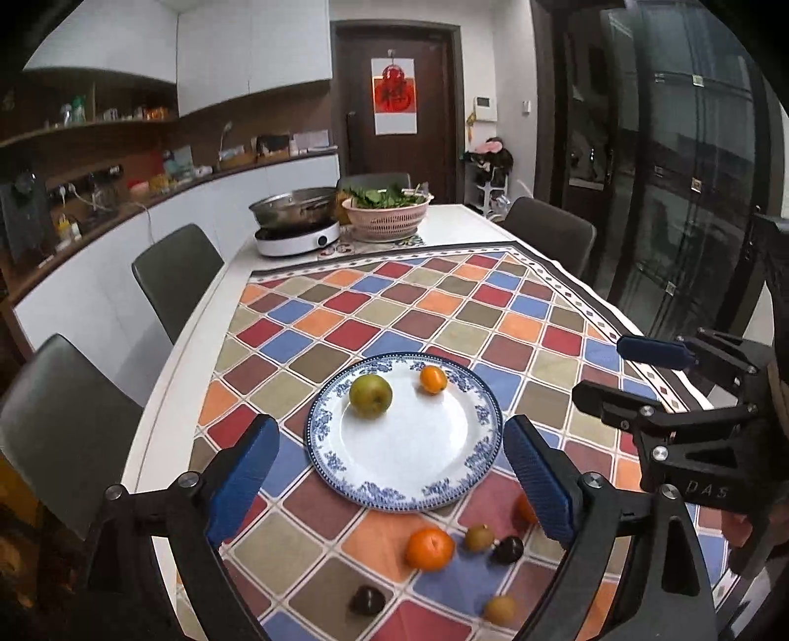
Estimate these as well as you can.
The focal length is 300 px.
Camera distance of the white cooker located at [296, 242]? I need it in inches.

28.6in

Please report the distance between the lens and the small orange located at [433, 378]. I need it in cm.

35.5cm

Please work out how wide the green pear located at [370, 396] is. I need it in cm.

4.9cm

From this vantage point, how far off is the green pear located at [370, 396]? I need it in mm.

321mm

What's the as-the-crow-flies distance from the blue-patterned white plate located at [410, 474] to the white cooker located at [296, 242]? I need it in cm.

64.0cm

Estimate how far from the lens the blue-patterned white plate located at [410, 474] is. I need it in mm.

280mm

